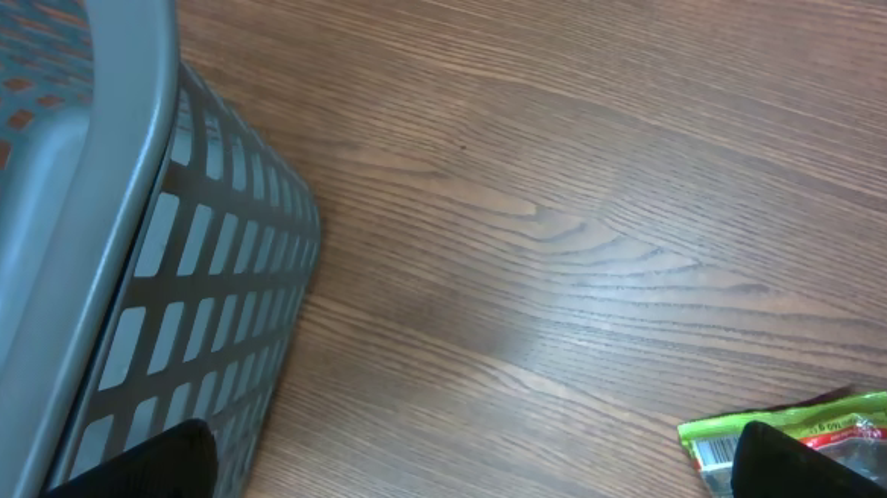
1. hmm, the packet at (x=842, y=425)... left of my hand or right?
right
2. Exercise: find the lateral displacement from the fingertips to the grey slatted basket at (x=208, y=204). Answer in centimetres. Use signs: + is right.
-9.7
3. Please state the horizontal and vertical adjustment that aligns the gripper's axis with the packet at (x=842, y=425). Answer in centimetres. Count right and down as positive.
27.4, 18.5
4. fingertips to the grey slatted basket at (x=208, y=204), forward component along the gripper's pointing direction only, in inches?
4.2
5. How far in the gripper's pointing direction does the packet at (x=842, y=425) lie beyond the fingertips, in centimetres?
20.3
